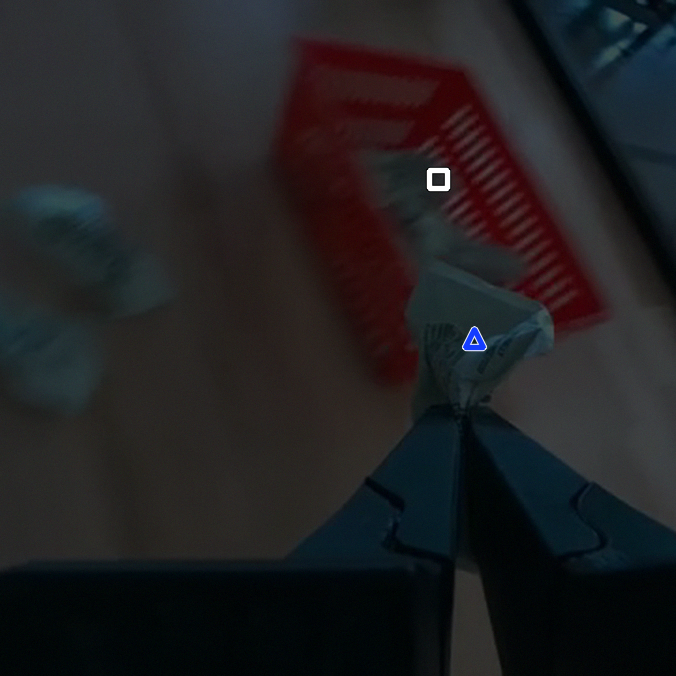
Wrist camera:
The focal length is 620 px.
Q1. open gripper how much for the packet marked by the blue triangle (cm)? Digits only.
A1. 2.5

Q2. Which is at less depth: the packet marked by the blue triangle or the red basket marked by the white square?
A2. packet

